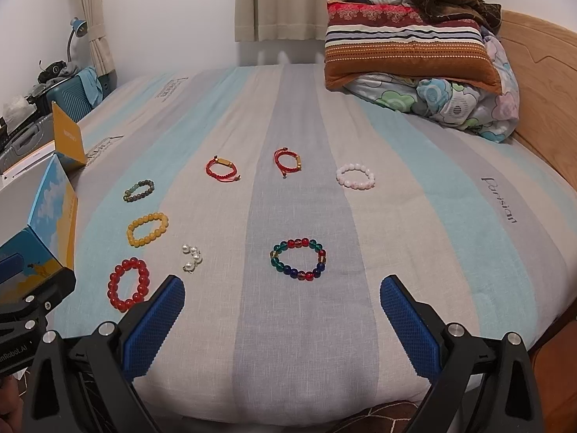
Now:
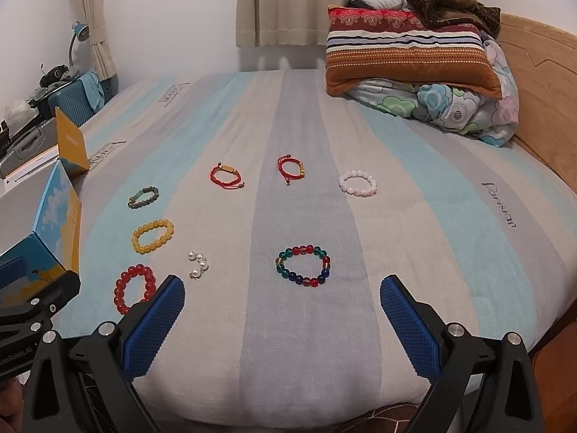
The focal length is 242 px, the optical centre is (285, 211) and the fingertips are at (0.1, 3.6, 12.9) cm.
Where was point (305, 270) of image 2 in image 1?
[300, 264]
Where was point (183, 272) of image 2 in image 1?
[178, 267]
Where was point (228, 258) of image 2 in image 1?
[224, 252]
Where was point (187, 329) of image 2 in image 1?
[182, 325]
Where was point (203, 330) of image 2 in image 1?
[198, 326]
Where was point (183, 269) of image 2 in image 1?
[178, 263]
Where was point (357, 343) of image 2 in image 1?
[354, 341]
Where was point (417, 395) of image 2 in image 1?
[416, 393]
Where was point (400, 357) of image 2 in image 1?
[399, 356]
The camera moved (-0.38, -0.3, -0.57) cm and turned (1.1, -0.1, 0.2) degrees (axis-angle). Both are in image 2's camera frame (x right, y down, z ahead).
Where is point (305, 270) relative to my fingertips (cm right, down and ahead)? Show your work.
Match in image 1: (300, 264)
Lens distortion: small
With the camera's turn undone = (300, 264) rotated by (-1.1, 0.1, -0.2) degrees = (301, 269)
Parallax in x = 301 - 305 = -4 px, too small to triangulate
Estimated depth ≈ 29.1 cm
Right of the camera ≈ 2.4 cm
Down from the camera ≈ 7.3 cm
Offset = (right, down, depth) - fingertips = (2.4, 7.3, 29.1) - (0.1, 3.6, 12.9) = (2.3, 3.7, 16.2) cm
Between the fingers? no
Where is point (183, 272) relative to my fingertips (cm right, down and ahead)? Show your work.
Match in image 1: (178, 267)
Lens distortion: small
With the camera's turn undone = (178, 267) rotated by (-1.1, 0.1, -0.2) degrees = (178, 272)
Parallax in x = 178 - 183 = -5 px, too small to triangulate
Estimated depth ≈ 28.6 cm
Right of the camera ≈ -13.1 cm
Down from the camera ≈ 7.9 cm
Offset = (right, down, depth) - fingertips = (-13.1, 7.9, 28.6) - (0.1, 3.6, 12.9) = (-13.2, 4.3, 15.7) cm
Between the fingers? no
